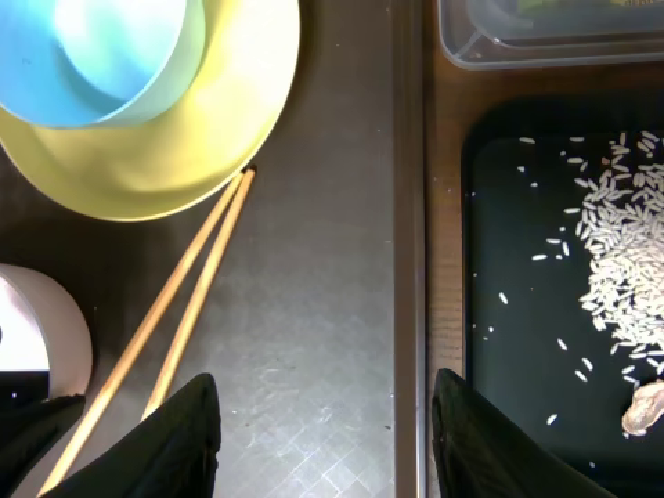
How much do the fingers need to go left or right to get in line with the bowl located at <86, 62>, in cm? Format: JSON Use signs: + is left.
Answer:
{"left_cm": 13.4}
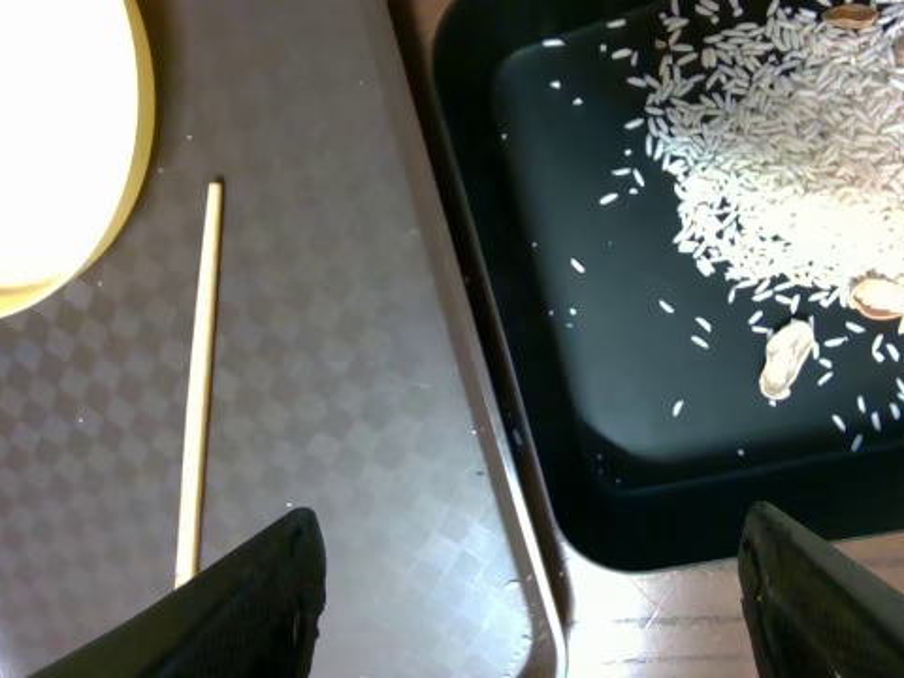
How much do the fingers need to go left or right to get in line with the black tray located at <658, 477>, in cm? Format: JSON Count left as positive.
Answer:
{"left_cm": -5.1}
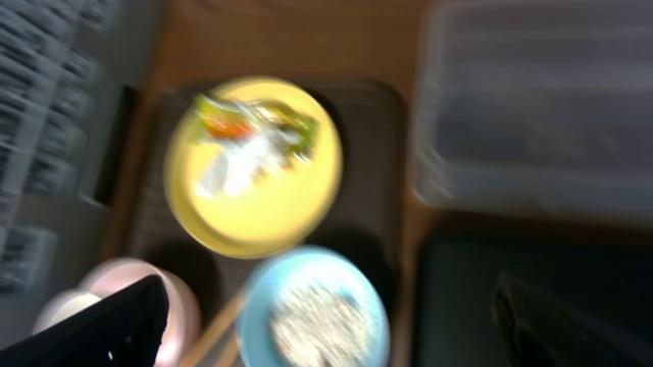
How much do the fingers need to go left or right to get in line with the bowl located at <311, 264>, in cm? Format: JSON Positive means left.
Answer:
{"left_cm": 1.2}
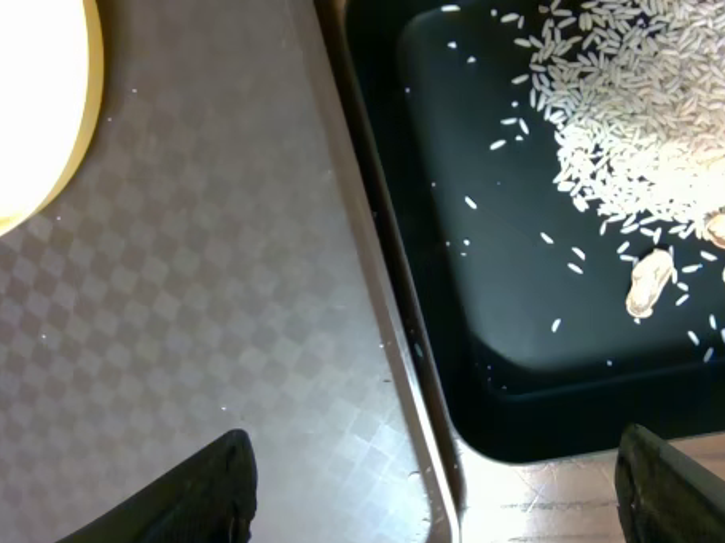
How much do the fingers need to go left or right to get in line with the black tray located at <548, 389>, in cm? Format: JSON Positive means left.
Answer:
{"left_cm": -5.3}
